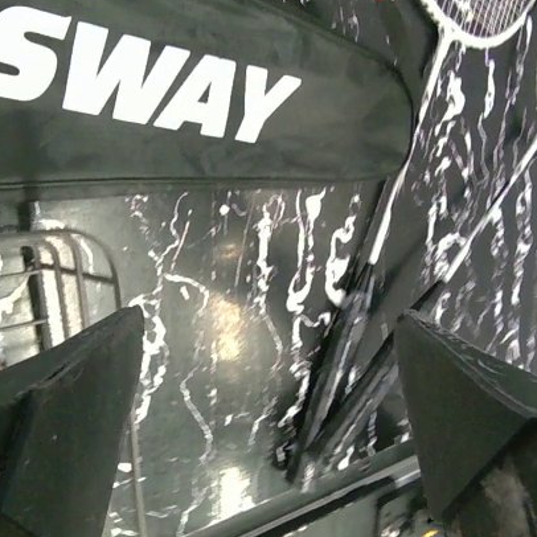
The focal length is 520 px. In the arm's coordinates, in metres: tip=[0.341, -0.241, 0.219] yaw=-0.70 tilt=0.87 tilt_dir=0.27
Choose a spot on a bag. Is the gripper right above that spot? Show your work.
Bag: at (48, 62)
Where the gripper would land: (82, 228)
Error right in the image ~ -0.015 m
Error up in the image ~ 0.096 m
Image right, in the arm's axes = (cos(yaw), sin(yaw)) = (cos(-0.70), sin(-0.70)) = (0.765, -0.644)
Image up, in the arm's axes = (-sin(yaw), cos(yaw)) = (0.644, 0.765)
Move = error right * image right + error up * image up = -0.015 * (0.765, -0.644) + 0.096 * (0.644, 0.765) = (0.050, 0.083) m
Target = tip + move = (0.341, -0.241) + (0.050, 0.083) = (0.391, -0.158) m
Distance to move = sqrt(0.050**2 + 0.083**2) = 0.097 m
Lined up (within 0.02 m)? 0.097 >= 0.02, so no
